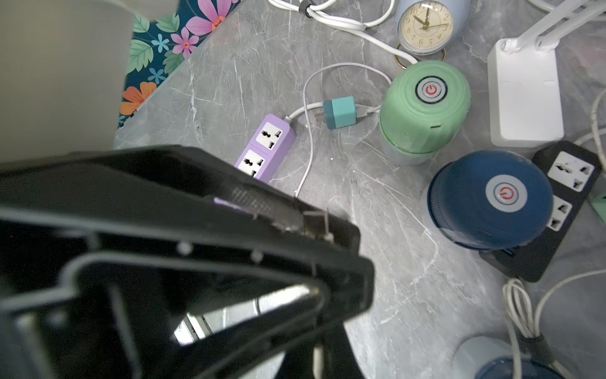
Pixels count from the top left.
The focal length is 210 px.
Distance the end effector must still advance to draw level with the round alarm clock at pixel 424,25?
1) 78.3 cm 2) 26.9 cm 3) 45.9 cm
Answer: 2
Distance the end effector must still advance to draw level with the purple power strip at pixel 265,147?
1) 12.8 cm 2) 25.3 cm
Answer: 2
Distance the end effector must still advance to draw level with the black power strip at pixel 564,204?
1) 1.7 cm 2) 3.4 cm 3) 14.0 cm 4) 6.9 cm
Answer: 3
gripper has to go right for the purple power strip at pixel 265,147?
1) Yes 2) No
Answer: 2
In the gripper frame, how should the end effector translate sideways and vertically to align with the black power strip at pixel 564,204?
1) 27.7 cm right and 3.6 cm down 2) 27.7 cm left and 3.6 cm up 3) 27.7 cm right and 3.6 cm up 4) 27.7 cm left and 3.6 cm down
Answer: 1
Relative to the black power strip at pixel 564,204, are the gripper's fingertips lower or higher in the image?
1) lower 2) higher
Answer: 1
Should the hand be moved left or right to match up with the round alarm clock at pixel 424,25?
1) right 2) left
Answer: 1
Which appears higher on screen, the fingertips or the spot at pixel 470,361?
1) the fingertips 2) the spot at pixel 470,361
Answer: 1
